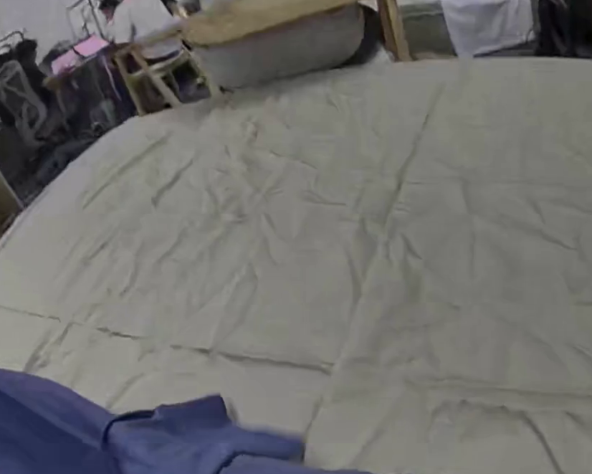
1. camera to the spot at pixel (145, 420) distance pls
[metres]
0.26 metres.
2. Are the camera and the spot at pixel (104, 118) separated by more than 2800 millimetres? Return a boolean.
True
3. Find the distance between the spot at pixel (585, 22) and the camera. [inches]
36 inches.
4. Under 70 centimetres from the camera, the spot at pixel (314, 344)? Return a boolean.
True
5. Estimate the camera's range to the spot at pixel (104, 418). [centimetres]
27 centimetres.
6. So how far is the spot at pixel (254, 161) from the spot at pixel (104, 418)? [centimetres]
42 centimetres.
